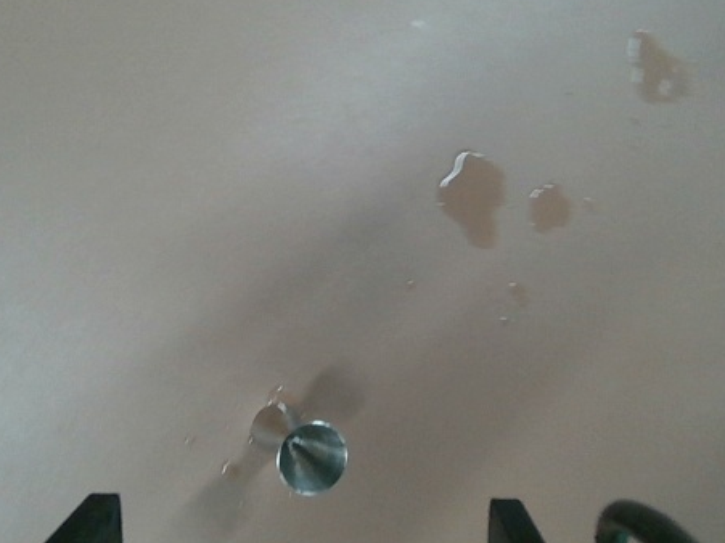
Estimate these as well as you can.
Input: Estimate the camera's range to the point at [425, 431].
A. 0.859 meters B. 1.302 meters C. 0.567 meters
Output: C
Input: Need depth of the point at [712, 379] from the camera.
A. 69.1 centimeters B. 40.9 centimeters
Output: A
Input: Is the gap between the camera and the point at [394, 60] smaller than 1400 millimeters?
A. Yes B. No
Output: A
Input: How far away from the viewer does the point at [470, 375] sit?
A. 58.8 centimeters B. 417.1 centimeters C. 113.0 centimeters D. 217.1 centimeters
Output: A
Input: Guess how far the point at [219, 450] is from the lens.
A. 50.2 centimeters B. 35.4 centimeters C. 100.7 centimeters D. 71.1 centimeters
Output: A
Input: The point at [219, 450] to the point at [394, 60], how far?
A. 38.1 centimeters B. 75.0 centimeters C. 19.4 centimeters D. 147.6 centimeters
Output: A
